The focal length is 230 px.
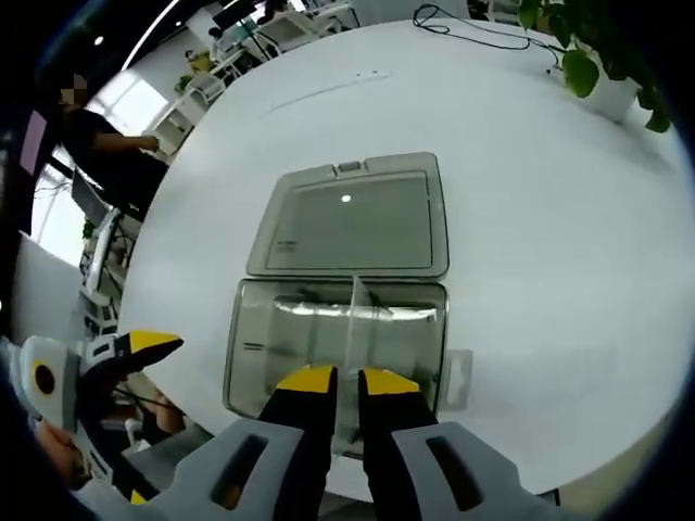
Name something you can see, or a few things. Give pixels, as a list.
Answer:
- thin clear plastic divider [355, 319]

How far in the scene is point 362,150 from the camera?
0.248 metres

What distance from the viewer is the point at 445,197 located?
19.3 centimetres

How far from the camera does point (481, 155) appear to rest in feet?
0.633

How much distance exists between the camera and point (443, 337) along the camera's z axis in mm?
117

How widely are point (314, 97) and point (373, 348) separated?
1.410 ft

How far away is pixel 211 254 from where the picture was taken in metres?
0.286

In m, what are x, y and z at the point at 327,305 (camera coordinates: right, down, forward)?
(-0.018, 0.035, 0.197)

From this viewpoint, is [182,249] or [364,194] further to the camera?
[182,249]

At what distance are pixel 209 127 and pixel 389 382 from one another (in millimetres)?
814

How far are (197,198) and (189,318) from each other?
24.4 centimetres

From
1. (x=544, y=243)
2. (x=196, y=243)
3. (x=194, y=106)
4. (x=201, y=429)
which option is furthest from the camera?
(x=194, y=106)

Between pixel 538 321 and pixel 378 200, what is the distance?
169 millimetres

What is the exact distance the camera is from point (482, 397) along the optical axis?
12.9 cm

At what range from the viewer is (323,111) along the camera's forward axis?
1.028 ft

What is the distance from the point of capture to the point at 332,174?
0.697 feet

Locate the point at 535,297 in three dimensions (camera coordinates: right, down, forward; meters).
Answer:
(0.150, 0.026, 0.137)
